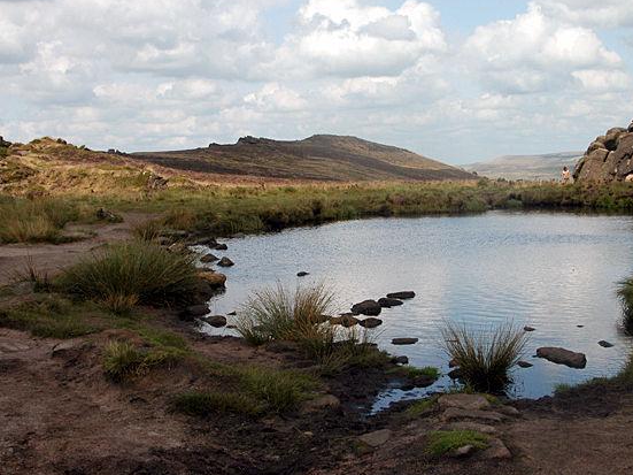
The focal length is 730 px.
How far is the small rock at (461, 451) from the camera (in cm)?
720.7
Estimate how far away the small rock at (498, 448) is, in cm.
719.9
